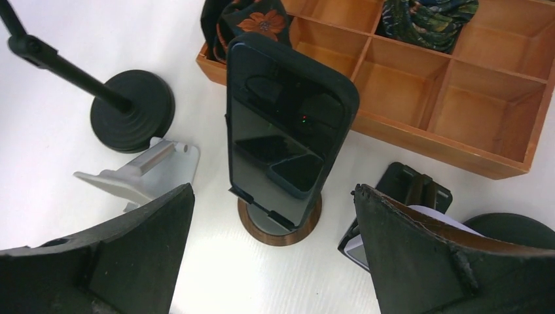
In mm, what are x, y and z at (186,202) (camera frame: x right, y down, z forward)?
(-43, 21, 136)

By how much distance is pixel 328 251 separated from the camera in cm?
29.8

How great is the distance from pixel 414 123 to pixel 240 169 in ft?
0.681

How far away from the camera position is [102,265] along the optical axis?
0.235 feet

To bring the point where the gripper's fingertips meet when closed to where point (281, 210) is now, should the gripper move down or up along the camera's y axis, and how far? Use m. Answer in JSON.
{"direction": "down", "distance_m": 0.026}

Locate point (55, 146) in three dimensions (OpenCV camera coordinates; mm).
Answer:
(-296, -15, 376)

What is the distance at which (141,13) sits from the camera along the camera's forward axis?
1.336 feet

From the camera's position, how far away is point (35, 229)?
0.353 metres

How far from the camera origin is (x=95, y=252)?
6.9 centimetres

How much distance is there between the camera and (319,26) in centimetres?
31.3

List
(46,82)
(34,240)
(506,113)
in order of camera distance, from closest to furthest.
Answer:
(506,113), (34,240), (46,82)

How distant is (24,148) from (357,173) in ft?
1.443

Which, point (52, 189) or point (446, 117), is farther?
point (52, 189)

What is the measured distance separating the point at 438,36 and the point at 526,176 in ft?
0.552

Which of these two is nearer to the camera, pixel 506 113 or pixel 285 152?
pixel 285 152

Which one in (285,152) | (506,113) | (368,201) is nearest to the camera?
(368,201)

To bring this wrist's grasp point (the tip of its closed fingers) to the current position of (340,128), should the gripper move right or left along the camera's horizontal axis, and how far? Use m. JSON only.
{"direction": "right", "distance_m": 0.033}

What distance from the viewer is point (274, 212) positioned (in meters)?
0.237

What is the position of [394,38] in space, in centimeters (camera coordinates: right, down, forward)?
(12.4, -12.4, 29.3)

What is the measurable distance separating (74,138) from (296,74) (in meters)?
0.370

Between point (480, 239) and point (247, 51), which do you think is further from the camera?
point (247, 51)

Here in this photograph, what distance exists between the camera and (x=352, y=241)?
245 millimetres

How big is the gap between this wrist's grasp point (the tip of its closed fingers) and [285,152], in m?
0.033

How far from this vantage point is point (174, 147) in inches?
12.76

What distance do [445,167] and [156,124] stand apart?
33.6cm

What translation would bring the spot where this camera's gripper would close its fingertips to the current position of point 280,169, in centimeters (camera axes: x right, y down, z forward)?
(0.4, -0.9, 4.0)

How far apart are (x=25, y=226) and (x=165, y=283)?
0.369 m
